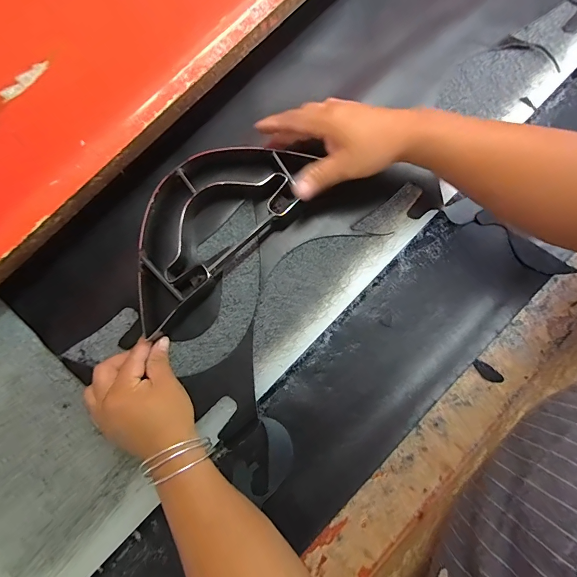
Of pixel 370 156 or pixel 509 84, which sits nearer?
pixel 370 156

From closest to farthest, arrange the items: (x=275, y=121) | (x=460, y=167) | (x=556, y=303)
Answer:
(x=460, y=167) → (x=275, y=121) → (x=556, y=303)

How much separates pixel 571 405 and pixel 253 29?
42.8 centimetres

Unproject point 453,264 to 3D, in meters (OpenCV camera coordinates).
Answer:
(0.195, -0.029, 0.425)

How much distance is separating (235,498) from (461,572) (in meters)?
0.18

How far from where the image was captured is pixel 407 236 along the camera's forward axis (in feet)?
1.31

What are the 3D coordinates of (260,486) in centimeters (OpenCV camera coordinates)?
(-3.0, 21.3, 39.6)

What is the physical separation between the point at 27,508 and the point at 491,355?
1.640ft

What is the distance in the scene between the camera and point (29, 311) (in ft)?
1.31

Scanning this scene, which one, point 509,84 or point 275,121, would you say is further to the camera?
point 509,84

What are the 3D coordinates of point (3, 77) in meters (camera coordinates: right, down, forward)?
(-0.202, -0.150, 0.258)

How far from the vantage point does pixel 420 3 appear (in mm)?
440

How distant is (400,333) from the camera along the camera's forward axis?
1.368ft

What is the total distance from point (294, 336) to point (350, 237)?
4.94 inches

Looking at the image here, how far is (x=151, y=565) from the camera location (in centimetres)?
38.4

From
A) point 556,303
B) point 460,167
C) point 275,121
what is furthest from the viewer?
point 556,303

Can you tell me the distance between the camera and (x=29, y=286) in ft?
1.31

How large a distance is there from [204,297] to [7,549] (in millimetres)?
305

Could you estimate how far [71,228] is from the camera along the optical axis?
40.9cm

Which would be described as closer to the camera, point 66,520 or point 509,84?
point 66,520

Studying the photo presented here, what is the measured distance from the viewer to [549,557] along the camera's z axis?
17.9cm

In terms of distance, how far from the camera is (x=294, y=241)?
404 mm

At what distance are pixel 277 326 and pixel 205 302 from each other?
0.271 feet
